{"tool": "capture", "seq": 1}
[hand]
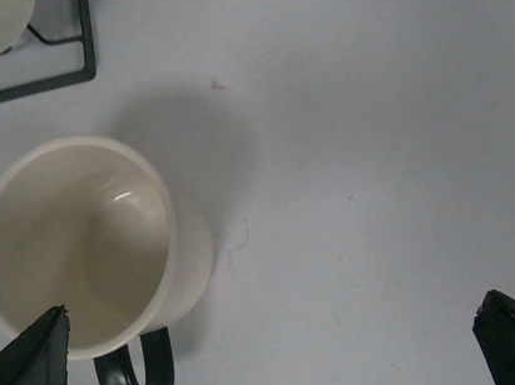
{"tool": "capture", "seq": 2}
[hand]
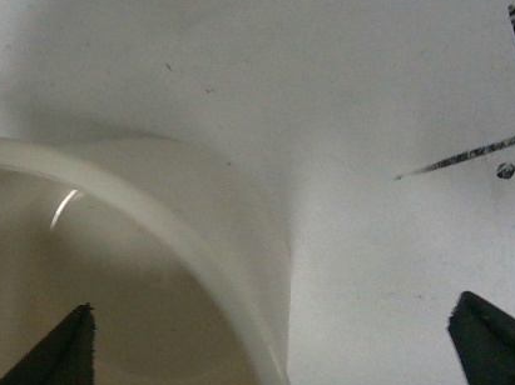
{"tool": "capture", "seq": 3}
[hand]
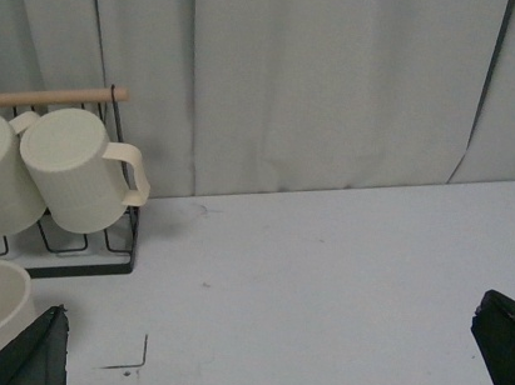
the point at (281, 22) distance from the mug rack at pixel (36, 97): 25.9 cm
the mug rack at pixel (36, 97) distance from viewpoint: 47.4 cm
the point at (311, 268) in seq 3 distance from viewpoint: 53.0 cm
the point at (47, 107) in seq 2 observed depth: 15.7 cm
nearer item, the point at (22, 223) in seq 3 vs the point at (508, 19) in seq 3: the point at (22, 223) in seq 3
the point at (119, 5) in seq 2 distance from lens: 15.0 cm
